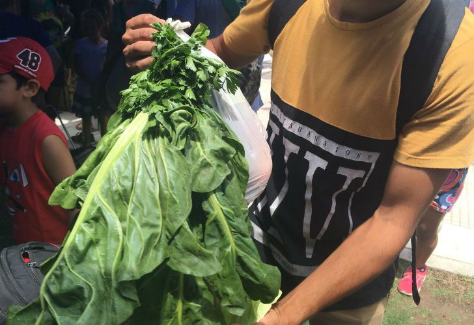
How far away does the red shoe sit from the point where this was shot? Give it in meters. Close to 2.97 meters.
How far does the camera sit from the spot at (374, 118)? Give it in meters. Close to 1.56 meters.
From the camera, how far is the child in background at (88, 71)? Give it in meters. It's about 4.22 meters away.
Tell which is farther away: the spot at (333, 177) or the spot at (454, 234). It would be the spot at (454, 234).
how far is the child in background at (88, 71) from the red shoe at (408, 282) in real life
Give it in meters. Around 2.42 meters, point to point.
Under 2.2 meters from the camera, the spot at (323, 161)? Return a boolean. True
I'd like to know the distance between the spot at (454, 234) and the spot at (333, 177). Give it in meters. approx 1.99 meters
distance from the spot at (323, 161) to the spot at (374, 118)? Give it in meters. roughly 0.17 meters
